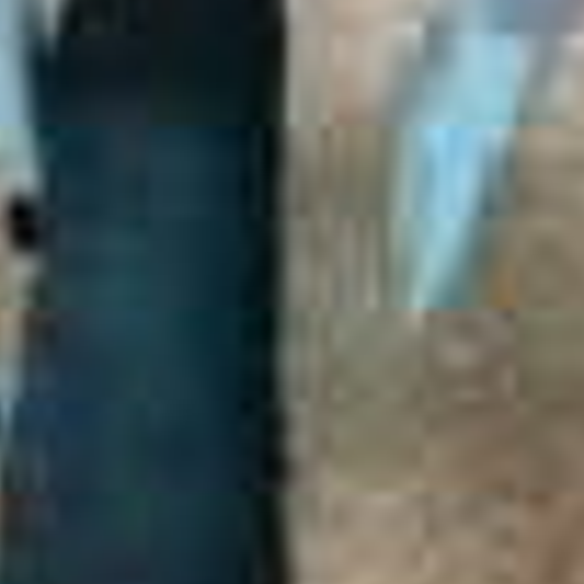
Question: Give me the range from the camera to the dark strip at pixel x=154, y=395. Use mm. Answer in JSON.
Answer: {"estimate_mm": 131}

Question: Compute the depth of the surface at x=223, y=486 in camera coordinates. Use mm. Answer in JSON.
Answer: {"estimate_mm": 129}

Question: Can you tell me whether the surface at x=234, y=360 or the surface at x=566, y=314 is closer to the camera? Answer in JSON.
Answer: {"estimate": "surface at x=234, y=360"}

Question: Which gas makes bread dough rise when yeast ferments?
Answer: Carbon dioxide

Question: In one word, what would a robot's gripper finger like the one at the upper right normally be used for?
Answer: Grasping

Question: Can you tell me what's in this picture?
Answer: A wide, dark blue-green object runs down the left side over a speckled brownish surface, with a pale blue tapered piece, probably a gripper finger, reaching in from the upper right.

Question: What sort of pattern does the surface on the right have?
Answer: It is covered in fine light and dark speckles.

